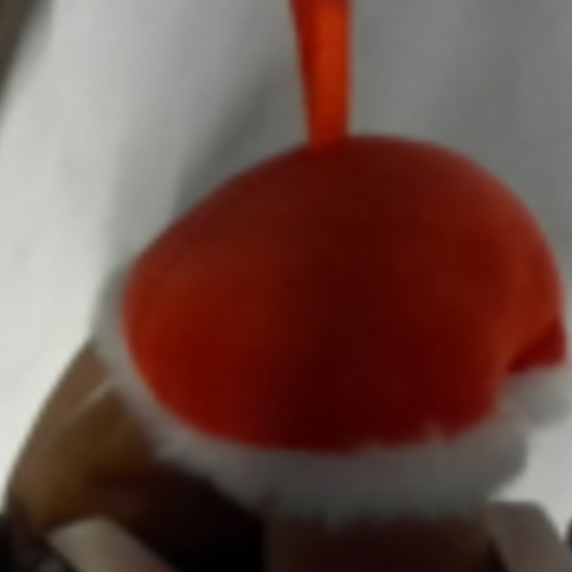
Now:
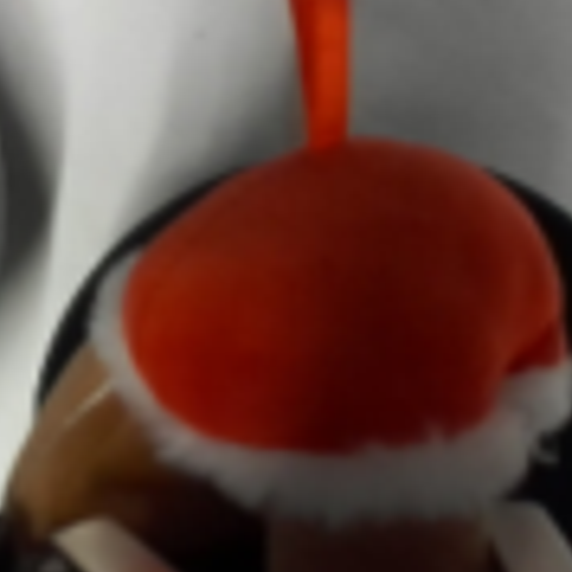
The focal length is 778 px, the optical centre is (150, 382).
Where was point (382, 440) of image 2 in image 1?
on the gripper
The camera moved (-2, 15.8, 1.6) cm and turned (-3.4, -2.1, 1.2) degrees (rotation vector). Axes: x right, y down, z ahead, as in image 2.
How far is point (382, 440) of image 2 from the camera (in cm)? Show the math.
Match in image 1: it moves with the camera, so can't triangulate
Estimated depth ≈ 10.7 cm
